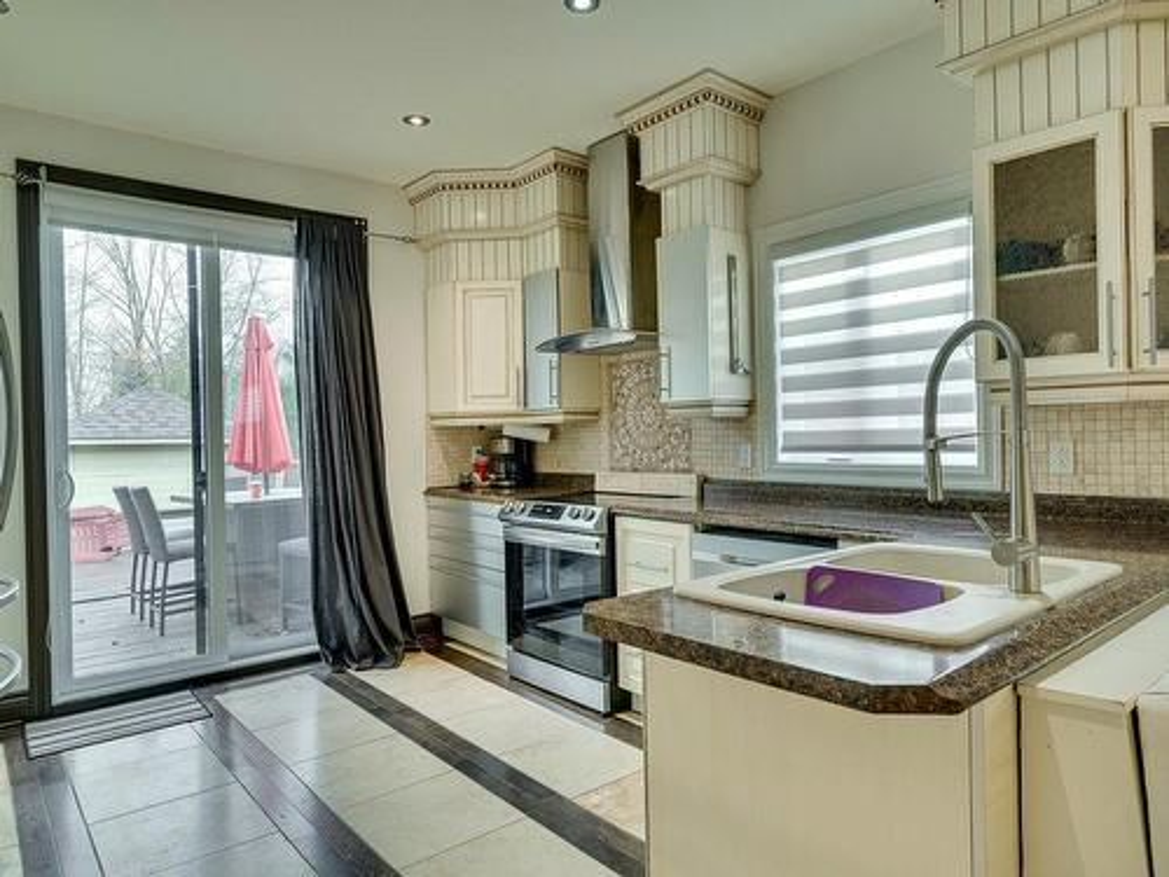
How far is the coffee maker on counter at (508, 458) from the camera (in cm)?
463.3
